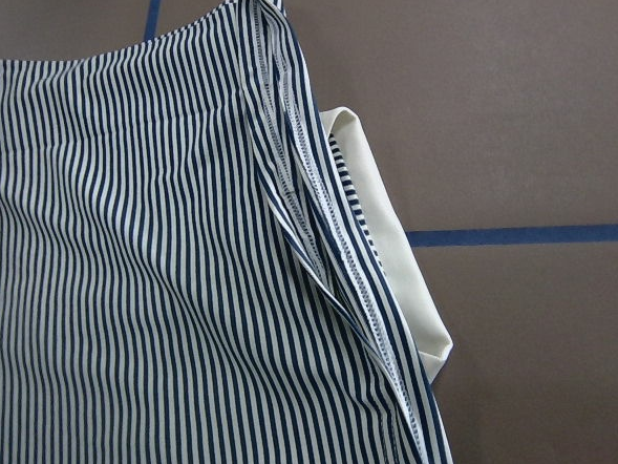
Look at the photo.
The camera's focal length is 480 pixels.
From the viewpoint of this photo, the spot at (410, 12) is 0.346 metres away.
The spot at (432, 275) appears at a camera distance of 0.285 metres.
The spot at (447, 56) appears at a camera distance of 0.328 metres.
